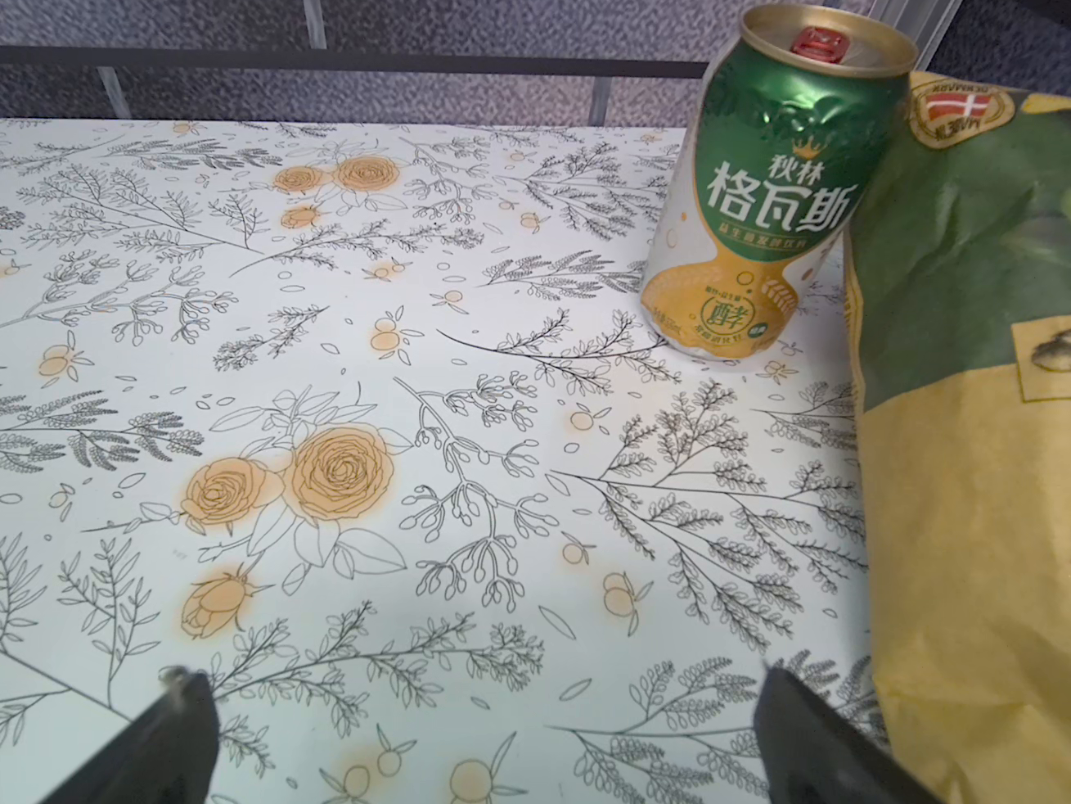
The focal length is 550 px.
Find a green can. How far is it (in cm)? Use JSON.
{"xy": [807, 88], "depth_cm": 17.2}
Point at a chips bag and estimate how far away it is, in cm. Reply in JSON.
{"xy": [1052, 241], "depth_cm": 15.3}
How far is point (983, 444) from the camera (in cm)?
15.2
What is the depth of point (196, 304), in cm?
25.9
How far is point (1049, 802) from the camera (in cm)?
12.5
